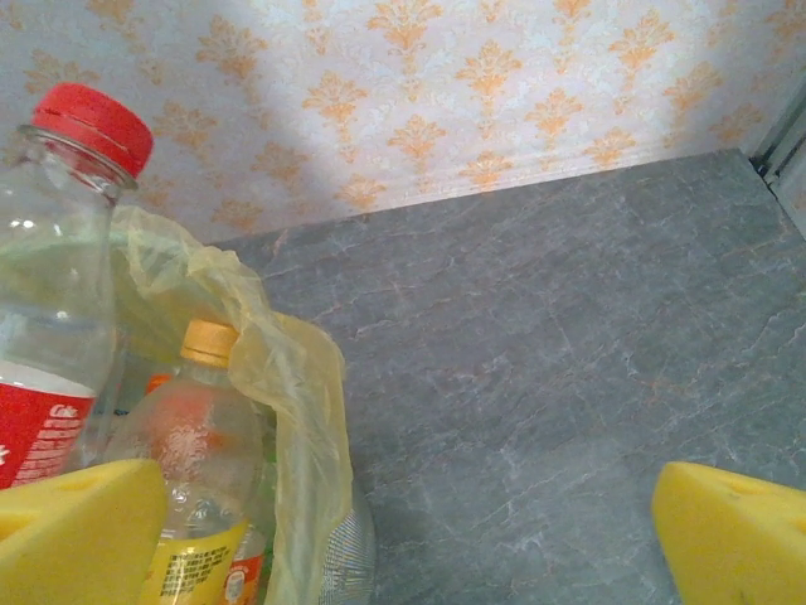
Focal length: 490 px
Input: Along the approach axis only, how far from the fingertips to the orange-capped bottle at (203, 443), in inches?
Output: 3.5 in.
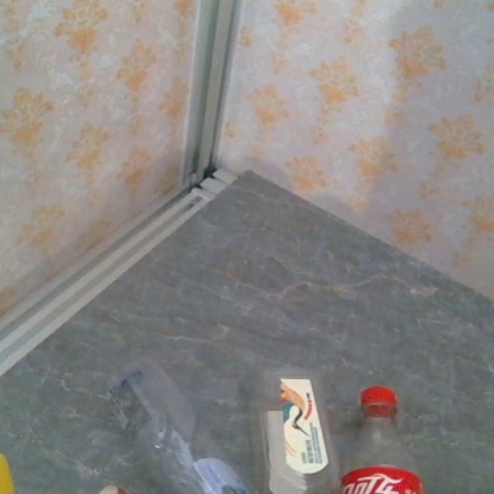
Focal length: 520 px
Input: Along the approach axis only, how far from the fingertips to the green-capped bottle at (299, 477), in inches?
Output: 8.1 in.
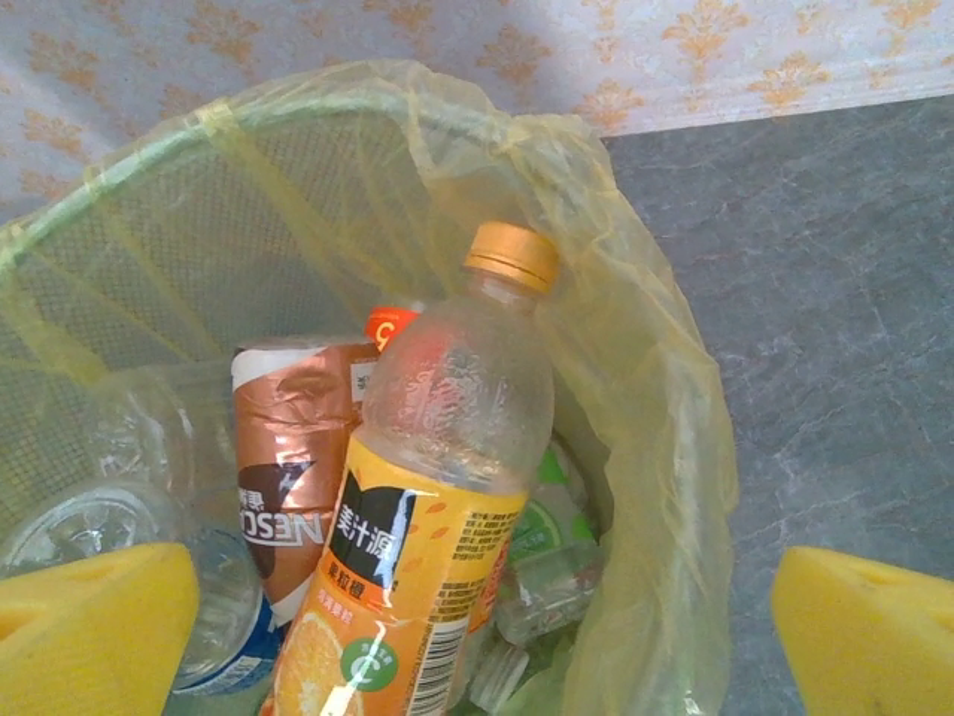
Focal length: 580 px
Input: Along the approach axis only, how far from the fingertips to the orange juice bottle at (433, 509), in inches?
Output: 2.5 in.
